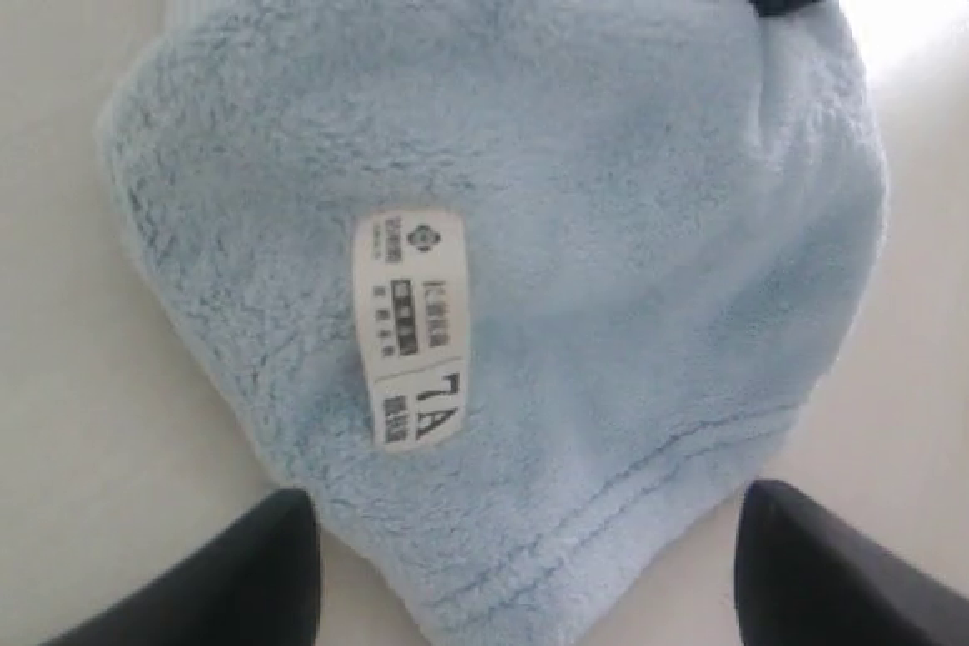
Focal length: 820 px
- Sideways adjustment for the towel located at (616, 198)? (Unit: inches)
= right 0.7
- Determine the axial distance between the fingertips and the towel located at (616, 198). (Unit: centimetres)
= 8.0
